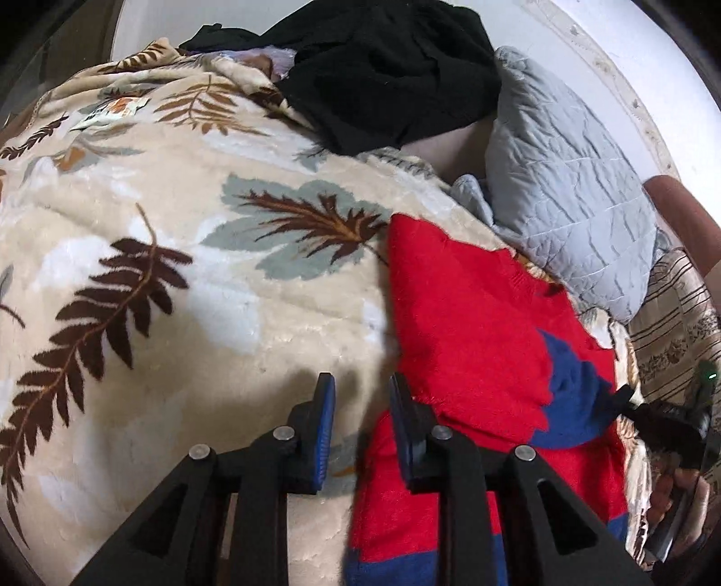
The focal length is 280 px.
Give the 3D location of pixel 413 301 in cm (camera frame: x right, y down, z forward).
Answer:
(3.1, -0.5, 15.8)

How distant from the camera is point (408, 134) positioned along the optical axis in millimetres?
374

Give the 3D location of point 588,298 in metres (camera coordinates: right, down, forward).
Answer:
(0.414, -0.021, 0.372)

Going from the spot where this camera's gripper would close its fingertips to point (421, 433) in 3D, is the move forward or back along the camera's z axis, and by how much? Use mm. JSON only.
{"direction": "back", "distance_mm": 50}

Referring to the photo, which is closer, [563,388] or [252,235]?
[252,235]

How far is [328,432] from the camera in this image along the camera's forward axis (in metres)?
0.087

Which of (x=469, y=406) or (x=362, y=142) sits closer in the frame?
(x=469, y=406)

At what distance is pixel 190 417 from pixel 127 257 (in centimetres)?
8.7

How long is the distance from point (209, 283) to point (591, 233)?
1.729 ft

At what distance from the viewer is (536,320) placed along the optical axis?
229mm

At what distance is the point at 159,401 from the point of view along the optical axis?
0.271ft

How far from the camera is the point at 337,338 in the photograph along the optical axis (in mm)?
134

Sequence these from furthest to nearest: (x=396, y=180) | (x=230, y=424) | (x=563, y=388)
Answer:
(x=396, y=180), (x=563, y=388), (x=230, y=424)

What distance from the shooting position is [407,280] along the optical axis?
16.7 centimetres

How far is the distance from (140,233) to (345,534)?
0.575ft

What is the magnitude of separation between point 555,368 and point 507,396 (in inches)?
3.38

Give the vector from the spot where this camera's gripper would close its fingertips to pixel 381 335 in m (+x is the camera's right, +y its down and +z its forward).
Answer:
(0.013, -0.021, 0.018)

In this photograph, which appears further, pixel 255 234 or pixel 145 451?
pixel 255 234

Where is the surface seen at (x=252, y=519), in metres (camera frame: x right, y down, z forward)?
(-0.024, 0.048, 0.046)

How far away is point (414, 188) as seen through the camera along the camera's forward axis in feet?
0.894

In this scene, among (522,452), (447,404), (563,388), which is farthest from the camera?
(563,388)

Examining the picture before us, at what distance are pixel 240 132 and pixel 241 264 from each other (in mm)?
168

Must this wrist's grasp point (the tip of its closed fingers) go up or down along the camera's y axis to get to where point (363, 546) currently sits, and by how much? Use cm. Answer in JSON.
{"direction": "down", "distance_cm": 6.3}

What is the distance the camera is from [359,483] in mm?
100

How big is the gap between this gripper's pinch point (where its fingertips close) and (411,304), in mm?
55

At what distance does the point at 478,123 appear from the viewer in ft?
1.244

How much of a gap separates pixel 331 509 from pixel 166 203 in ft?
0.595
